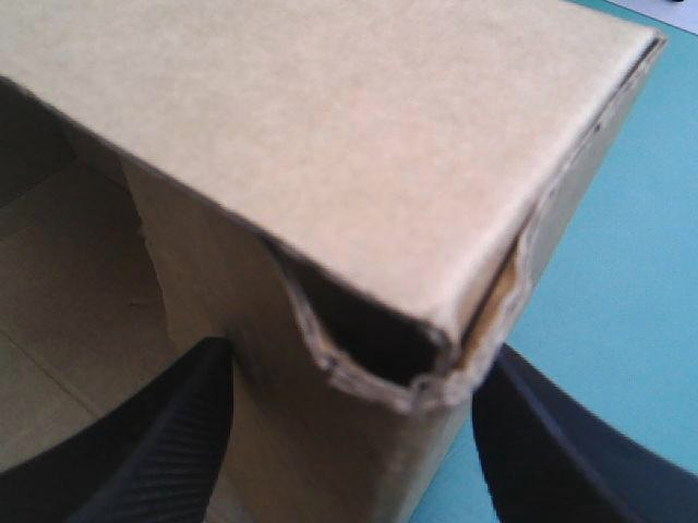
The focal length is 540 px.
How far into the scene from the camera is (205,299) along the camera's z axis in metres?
0.119

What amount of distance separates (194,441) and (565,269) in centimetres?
24.2

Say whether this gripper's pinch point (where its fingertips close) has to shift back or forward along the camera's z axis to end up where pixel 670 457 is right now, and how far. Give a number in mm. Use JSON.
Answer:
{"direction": "forward", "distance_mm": 114}

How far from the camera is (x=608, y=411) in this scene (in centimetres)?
24.8

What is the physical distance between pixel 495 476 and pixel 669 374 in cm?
19.5

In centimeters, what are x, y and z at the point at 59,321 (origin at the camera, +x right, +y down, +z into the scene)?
(-14.6, 4.3, 27.5)

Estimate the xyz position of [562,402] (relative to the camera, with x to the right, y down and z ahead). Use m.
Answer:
(0.036, 0.028, 0.092)

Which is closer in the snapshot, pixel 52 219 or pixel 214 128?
pixel 214 128

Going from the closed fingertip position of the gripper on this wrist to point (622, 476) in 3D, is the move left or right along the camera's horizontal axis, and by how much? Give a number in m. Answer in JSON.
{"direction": "right", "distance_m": 0.034}

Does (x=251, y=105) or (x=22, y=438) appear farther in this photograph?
(x=22, y=438)

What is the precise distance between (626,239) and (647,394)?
0.290 ft

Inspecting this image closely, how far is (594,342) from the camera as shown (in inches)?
10.52

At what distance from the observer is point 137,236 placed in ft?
0.998

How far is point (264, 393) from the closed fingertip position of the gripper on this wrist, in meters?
0.023

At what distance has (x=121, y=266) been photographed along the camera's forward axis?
0.293 metres

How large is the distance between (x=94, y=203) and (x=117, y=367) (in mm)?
108

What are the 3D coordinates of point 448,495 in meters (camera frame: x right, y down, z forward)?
(0.043, 0.110, 0.230)

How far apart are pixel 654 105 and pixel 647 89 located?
1.5 cm

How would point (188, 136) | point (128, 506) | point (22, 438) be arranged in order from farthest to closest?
point (22, 438), point (188, 136), point (128, 506)

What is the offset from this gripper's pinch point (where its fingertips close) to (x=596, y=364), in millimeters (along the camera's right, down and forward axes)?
(118, 30, 138)

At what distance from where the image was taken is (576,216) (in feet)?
1.021

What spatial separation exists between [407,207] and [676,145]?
1.081 feet

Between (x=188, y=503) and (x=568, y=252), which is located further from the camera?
(x=568, y=252)

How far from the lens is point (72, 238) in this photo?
0.304 m

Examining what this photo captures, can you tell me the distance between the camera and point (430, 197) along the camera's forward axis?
82mm

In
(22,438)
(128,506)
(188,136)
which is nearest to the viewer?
(128,506)

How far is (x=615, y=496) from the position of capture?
0.066 metres
